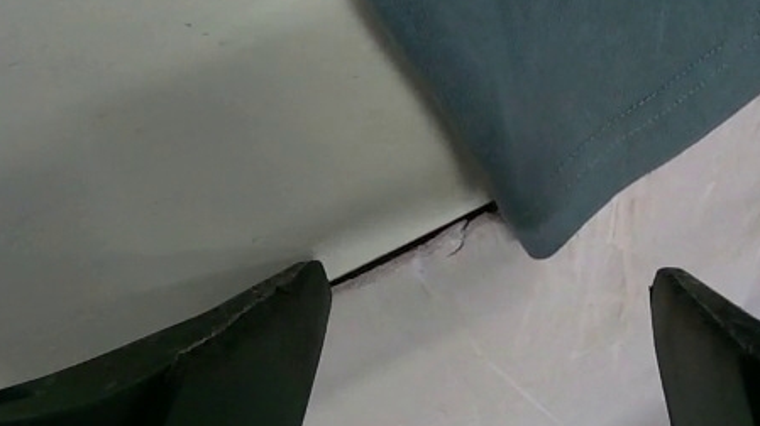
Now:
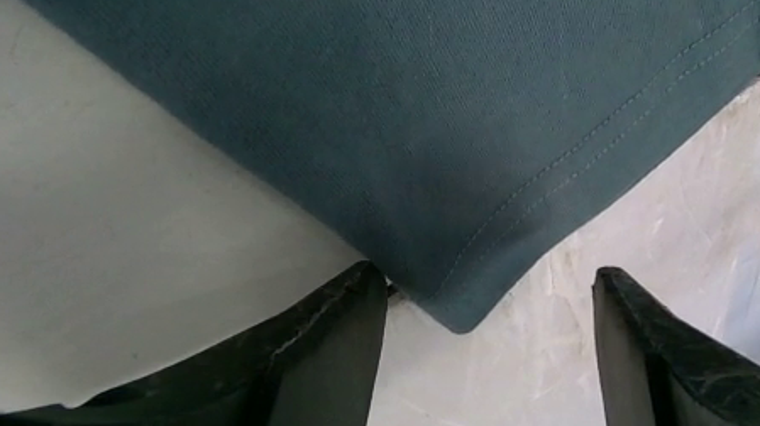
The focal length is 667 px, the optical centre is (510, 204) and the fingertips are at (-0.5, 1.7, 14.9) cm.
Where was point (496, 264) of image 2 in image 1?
[580, 193]
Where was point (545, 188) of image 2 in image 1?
[631, 125]
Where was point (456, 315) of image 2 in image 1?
[539, 239]
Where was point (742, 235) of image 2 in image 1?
out of view
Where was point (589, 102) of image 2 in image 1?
[679, 46]
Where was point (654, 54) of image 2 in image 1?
[738, 10]
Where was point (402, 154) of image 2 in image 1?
[523, 67]
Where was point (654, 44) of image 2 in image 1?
[739, 0]
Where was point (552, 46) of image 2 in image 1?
out of view
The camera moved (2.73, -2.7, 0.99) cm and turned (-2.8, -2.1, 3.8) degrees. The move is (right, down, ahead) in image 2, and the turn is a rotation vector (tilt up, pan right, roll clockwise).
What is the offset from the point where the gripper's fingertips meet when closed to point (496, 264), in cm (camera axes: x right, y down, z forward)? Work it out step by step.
Match in image 1: (580, 193)
Lens distortion: small
With the camera's turn undone = (580, 193) rotated by (2.8, 2.1, -3.8) degrees = (603, 155)
Shift in y = 155 - 264 = -109 px
Pixels from centre = 155 - 204 = -49 px
Depth = (focal length * move down - pixels from centre * move ahead) / shift = (667 * (-2.7) - (-49) * 0.99) / (-109) = (-1800.9 - (-48.51)) / (-109) = -1752.39 / (-109) = 16.1 cm
Right of the camera = (x - centre x) * depth / focal length = (496 - 510) * 16.1 / 667 = -0.3 cm
Down from the camera = (y - centre y) * depth / focal length = (264 - 204) * 16.1 / 667 = 1.4 cm
From the fingertips = (right, down, depth) - fingertips = (-0.3, 1.4, 16.1) - (-0.5, 1.7, 14.9) = (0.2, -0.3, 1.2) cm
If I closed now, would that point be between the fingertips? maybe
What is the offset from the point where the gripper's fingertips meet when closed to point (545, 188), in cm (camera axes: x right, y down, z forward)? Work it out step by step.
Match in image 1: (631, 125)
Lens distortion: small
With the camera's turn undone = (631, 125) rotated by (2.8, 2.1, -3.8) degrees = (651, 82)
Shift in x = 651 - 545 = 106 px
Pixels from centre = 651 - 510 = 141 px
Depth = (focal length * move right - pixels from centre * move ahead) / shift = (667 * 2.73 - 141 * 0.99) / 106 = (1820.91 - 139.59) / 106 = 1681.32 / 106 = 15.9 cm
Right of the camera = (x - centre x) * depth / focal length = (545 - 510) * 15.9 / 667 = 0.8 cm
Down from the camera = (y - centre y) * depth / focal length = (188 - 204) * 15.9 / 667 = -0.4 cm
From the fingertips = (right, down, depth) - fingertips = (0.8, -0.4, 15.9) - (-0.5, 1.7, 14.9) = (1.3, -2.1, 1.0) cm
If I closed now, would that point be between the fingertips? no
